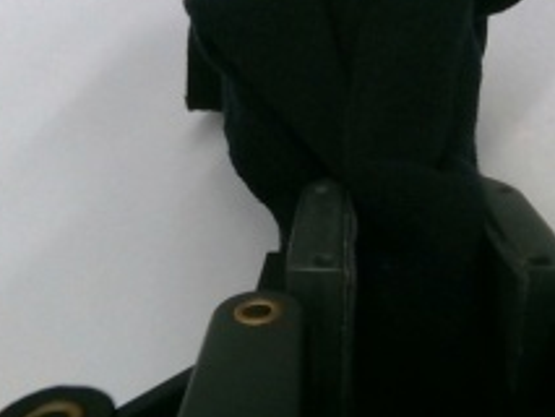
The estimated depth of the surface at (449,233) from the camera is 3.5 in.
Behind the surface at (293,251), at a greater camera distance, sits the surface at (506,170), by 5.5 in.
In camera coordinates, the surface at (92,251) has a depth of 9.0 in.
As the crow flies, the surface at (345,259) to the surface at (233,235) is 5.8 in.
